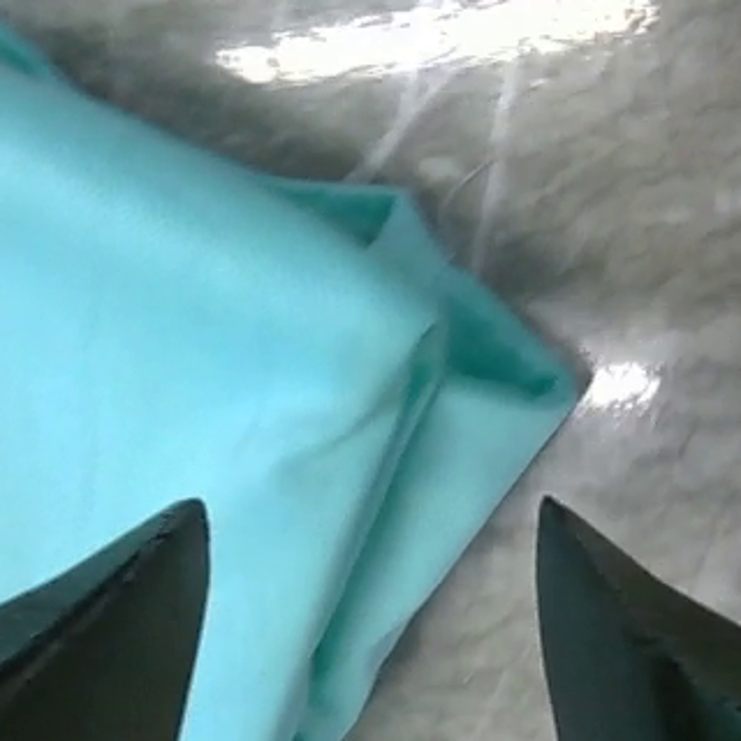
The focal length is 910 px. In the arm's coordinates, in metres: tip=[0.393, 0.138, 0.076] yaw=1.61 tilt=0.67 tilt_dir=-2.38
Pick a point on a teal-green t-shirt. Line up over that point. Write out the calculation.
Teal-green t-shirt: pixel (35, 302)
Where the gripper would land: (471, 436)
Error right in the picture ≈ -0.104 m
Error up in the picture ≈ 0.018 m
Picture right, in the arm's axes = (cos(yaw), sin(yaw)) = (cos(1.61), sin(1.61)) = (-0.039, 0.999)
Picture up, in the arm's axes = (-sin(yaw), cos(yaw)) = (-0.999, -0.039)
Move = error right · picture right + error up · picture up = -0.104 · (-0.039, 0.999) + 0.018 · (-0.999, -0.039) = (-0.014, -0.105) m
Goal = tip + move = (0.393, 0.138) + (-0.014, -0.105) = (0.379, 0.033) m
Distance to move = √((-0.014)² + (-0.105)²) = 0.106 m
Lined up before the move (within 0.02 m)? 0.106 ≥ 0.02, so no
